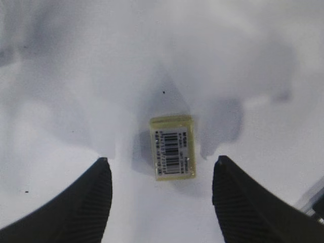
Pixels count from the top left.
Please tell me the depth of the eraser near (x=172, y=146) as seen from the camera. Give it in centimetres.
12.6
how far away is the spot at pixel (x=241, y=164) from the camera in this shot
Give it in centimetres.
14.1
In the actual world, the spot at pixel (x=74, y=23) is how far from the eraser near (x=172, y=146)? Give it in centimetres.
7.9
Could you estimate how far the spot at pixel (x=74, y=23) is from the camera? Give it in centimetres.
12.5
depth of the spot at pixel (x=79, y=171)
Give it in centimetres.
14.3
